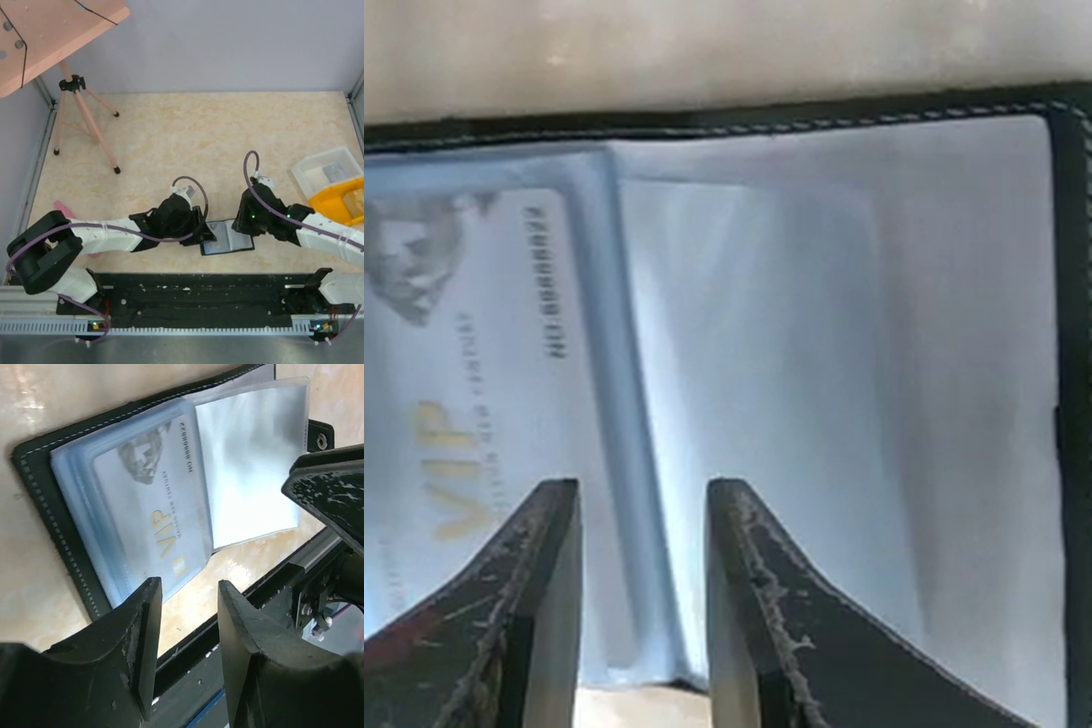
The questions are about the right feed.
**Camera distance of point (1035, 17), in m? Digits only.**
0.160

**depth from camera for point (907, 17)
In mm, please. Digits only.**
166

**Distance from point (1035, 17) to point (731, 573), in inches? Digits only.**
3.5

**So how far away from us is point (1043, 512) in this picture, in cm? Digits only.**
18.4

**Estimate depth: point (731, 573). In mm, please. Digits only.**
121

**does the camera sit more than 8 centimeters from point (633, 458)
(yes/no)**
yes

